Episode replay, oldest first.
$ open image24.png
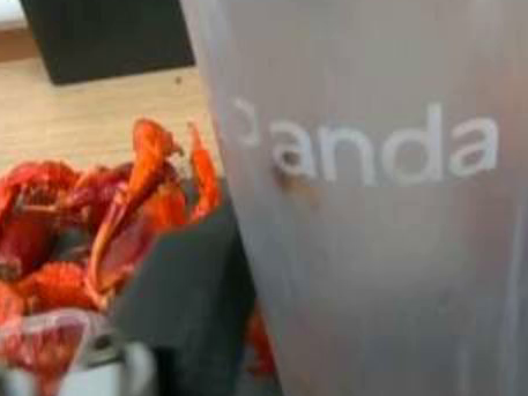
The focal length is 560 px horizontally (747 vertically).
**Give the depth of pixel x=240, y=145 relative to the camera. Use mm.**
Estimated at 79 millimeters.

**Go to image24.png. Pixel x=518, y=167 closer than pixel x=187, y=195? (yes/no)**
Yes.

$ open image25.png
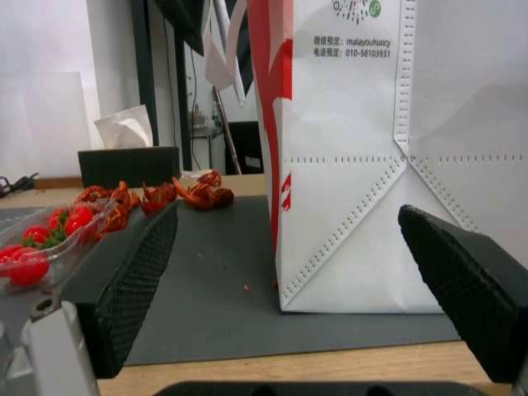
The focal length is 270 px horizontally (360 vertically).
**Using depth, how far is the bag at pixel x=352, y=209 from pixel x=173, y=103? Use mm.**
I'd say 1111 millimeters.

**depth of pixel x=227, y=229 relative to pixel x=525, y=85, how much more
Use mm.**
Pixel x=227, y=229 is farther by 216 millimeters.

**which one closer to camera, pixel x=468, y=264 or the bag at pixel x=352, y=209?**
The nearer one is pixel x=468, y=264.

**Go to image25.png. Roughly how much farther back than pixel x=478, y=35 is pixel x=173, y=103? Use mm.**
The gap is 979 millimeters.

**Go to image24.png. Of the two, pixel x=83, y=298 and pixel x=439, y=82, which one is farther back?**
The farther one is pixel x=83, y=298.

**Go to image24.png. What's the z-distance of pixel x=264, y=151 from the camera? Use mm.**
Close to 76 millimeters.

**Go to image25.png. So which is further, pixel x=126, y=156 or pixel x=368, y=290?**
Farther: pixel x=126, y=156

